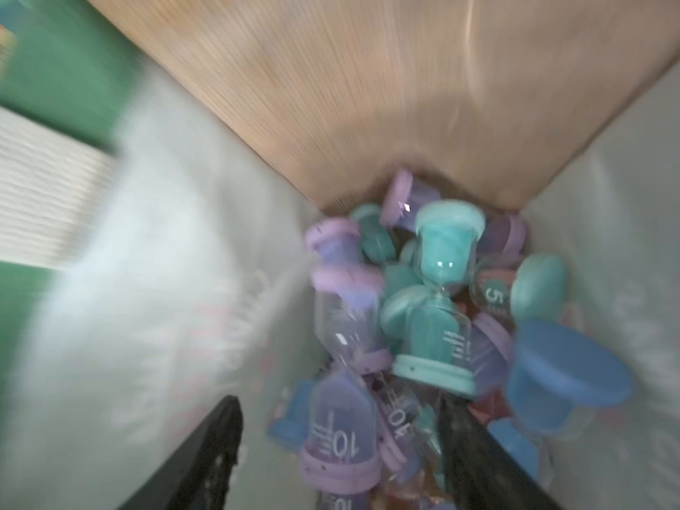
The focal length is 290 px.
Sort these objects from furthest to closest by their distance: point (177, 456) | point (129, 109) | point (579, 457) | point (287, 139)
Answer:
point (579, 457) → point (287, 139) → point (129, 109) → point (177, 456)

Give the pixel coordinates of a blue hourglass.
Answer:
(563, 366)

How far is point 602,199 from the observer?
138 millimetres

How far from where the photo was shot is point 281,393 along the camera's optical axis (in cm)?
19.6

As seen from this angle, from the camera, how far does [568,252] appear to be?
0.170 m

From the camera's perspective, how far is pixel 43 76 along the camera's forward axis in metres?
0.070

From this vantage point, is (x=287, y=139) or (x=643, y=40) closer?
(x=643, y=40)

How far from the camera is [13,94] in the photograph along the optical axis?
0.067 meters

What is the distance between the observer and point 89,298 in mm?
93

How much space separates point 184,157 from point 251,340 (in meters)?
0.106

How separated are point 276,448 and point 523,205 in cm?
23.5

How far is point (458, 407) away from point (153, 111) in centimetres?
13.4

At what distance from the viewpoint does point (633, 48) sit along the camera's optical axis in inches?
3.57

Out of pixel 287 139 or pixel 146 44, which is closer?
pixel 146 44

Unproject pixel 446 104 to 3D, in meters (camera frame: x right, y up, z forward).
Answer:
(0.046, 0.061, 0.126)

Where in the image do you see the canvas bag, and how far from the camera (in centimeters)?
(351,88), 11.6 centimeters

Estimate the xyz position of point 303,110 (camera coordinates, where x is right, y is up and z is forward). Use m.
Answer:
(-0.016, 0.059, 0.123)

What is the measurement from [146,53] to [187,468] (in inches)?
4.40

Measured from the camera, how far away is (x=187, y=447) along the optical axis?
0.070 meters

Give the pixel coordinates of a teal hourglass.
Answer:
(443,282)
